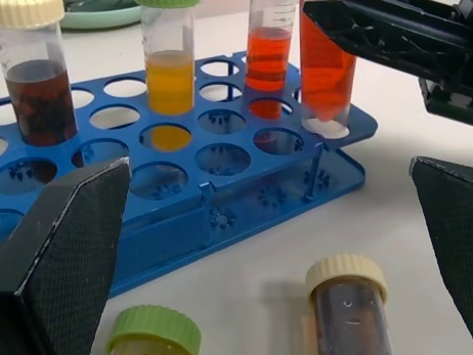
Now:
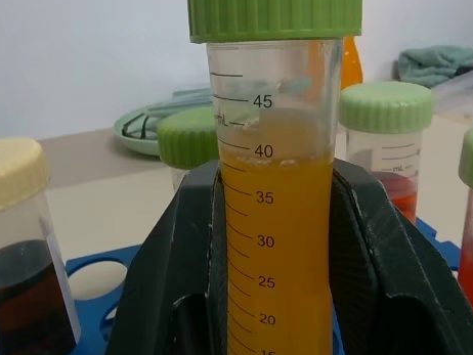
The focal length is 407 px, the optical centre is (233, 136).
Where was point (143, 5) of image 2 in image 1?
out of view
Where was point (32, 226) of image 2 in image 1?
[52, 41]
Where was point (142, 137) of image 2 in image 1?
hidden
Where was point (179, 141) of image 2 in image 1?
out of view
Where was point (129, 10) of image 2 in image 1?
out of view
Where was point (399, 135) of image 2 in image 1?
out of view
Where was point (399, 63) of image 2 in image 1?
out of view
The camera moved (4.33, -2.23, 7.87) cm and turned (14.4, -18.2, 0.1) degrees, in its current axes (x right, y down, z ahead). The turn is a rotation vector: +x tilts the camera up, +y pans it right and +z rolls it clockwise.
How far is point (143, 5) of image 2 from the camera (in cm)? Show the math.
In image 1: out of view, so can't triangulate
Depth ≈ 53.7 cm
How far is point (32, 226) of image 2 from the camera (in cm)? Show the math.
In image 1: (52, 41)
Lens distortion: small
Corrected for the turn = (52, 41) rotated by (-14.4, 18.2, -0.1) degrees = (195, 149)
Shift in x = 195 - 32 = 163 px
Pixels from centre = 195 - 233 = -38 px
Depth = (focal length · move right - pixels from centre · move ahead) / shift = (407 · 4.33 - (-38) · 7.87) / 163 = (1762.31 - (-299.06)) / 163 = 2061.37 / 163 = 12.6 cm
